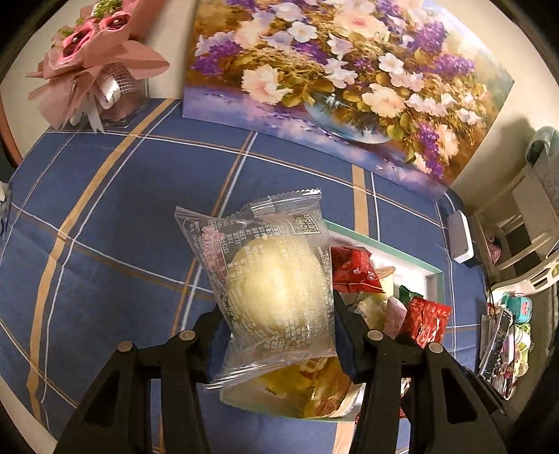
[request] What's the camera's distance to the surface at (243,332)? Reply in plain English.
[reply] The surface at (243,332) sits about 8.0 cm away.
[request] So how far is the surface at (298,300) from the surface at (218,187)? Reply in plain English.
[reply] The distance is about 24.9 cm.
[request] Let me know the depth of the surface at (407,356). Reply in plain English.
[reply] It's 6.1 cm away.
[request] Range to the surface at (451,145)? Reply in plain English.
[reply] Somewhere near 29.0 cm.
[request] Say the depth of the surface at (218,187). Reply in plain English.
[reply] Depth: 28.7 cm.
